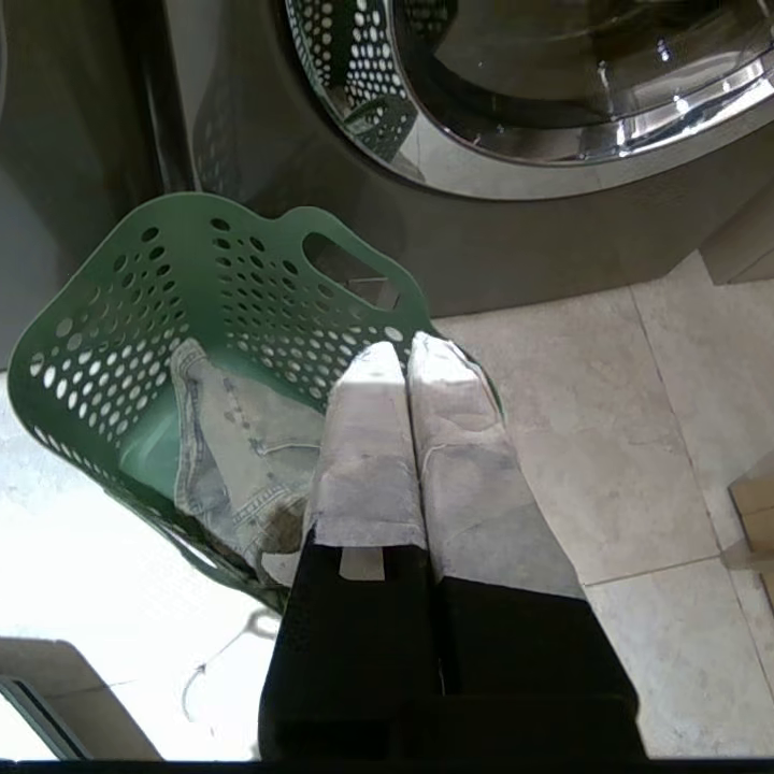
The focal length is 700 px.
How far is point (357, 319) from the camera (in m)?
0.661
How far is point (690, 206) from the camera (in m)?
0.776
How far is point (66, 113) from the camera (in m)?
0.523
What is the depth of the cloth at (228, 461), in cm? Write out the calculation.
True size ≈ 17.0 cm
Endpoints: (195, 519), (270, 389)
Size in the image = √((270 − 195)² + (519 − 389)²) = 150 px
Depth = focal length × true size / size in the image = 700 × 17.0 / 150 = 79.3 cm
